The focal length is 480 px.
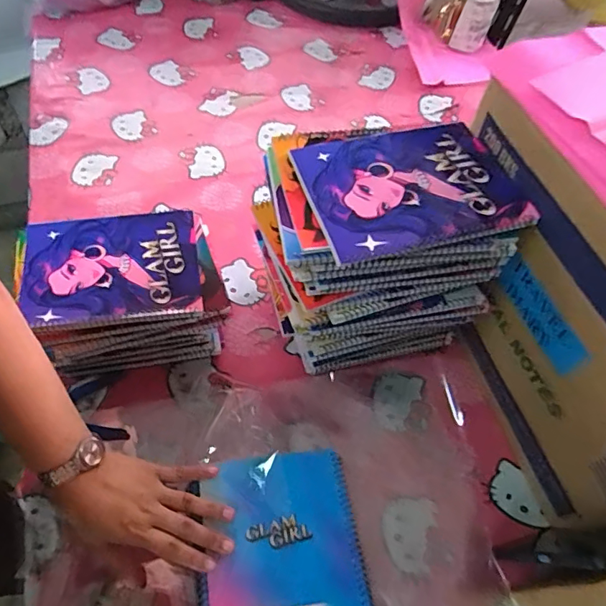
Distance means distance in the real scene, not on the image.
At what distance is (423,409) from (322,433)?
0.132 m

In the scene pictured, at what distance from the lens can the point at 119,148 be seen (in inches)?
32.01

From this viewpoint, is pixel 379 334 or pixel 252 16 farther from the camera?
pixel 252 16

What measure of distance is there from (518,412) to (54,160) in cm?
79.1

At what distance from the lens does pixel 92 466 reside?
0.423m

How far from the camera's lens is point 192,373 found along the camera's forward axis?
23.64 inches

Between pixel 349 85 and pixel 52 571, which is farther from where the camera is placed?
pixel 349 85

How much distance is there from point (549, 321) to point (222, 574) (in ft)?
1.297

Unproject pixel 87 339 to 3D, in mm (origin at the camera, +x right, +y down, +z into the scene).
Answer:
(-235, 41, 498)

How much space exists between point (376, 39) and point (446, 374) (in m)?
0.772

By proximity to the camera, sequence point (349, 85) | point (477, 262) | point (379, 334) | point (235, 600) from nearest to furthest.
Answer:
point (235, 600) → point (477, 262) → point (379, 334) → point (349, 85)

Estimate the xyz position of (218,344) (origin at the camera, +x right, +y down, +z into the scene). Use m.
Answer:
(-0.111, 0.055, 0.616)

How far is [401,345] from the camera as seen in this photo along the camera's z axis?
61.3cm

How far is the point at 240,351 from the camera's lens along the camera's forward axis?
0.627 meters

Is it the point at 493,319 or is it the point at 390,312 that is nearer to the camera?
the point at 390,312

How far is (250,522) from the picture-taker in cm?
45.8

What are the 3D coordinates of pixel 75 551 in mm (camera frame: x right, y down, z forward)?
(-242, 265, 474)

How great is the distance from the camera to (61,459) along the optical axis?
15.78 inches

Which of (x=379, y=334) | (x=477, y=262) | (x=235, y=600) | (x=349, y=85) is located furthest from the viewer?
(x=349, y=85)

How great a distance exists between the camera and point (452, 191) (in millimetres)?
485

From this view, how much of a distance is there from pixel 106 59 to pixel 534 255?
0.878 m

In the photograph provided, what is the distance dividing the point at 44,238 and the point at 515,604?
25.46 inches

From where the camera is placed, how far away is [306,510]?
0.471 m
